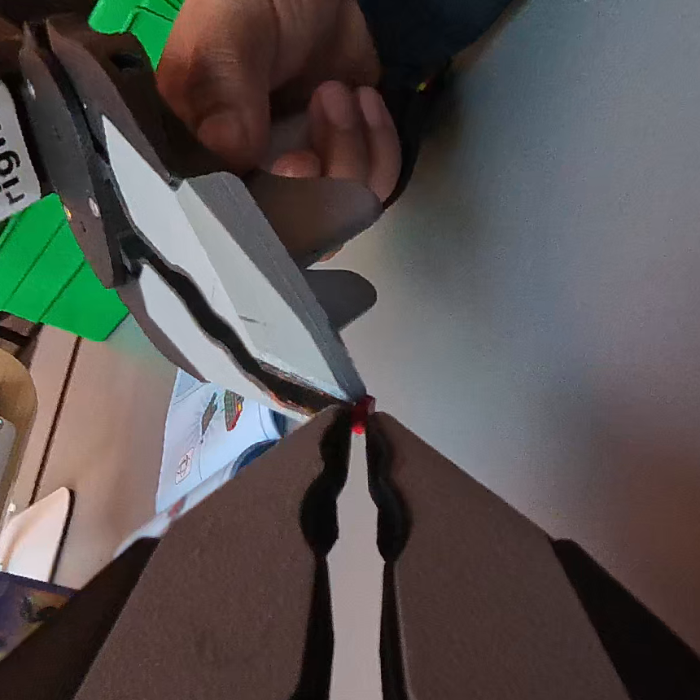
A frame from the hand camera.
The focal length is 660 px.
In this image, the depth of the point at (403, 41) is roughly 270 millimetres.
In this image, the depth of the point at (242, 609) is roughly 79 millimetres.
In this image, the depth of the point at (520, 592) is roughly 81 millimetres.
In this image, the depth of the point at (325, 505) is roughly 109 millimetres.
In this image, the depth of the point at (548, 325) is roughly 196 millimetres.
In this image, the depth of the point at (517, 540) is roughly 91 millimetres.
